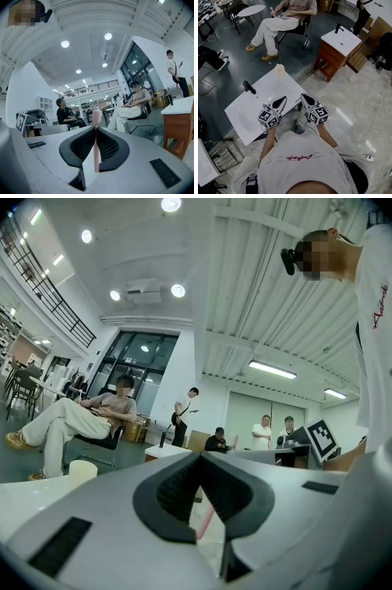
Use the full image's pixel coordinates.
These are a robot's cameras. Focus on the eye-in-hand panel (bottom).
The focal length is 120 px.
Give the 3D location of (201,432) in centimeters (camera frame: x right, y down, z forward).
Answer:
(17.2, 118.3, 341.5)

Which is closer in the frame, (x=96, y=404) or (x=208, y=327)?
(x=96, y=404)

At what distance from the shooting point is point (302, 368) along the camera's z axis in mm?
2000

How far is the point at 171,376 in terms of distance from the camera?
3915mm

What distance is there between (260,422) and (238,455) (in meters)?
4.164

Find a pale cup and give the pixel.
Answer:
[81, 471]

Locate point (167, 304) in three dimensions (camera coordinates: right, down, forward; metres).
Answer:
(-1.225, -3.738, 4.032)

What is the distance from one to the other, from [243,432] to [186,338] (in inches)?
163.06

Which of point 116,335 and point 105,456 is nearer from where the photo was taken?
point 105,456

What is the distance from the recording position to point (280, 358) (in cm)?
198.3

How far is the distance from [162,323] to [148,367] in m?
2.125

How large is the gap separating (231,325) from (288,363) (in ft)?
4.748

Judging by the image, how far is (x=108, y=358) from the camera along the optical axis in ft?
14.789

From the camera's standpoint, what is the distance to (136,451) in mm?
2100

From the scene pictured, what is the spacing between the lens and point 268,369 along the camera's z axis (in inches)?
83.37

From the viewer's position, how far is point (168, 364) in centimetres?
406.9

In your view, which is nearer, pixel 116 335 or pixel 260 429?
pixel 260 429

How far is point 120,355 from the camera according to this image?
459.9 cm

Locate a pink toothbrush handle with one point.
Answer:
(206, 520)
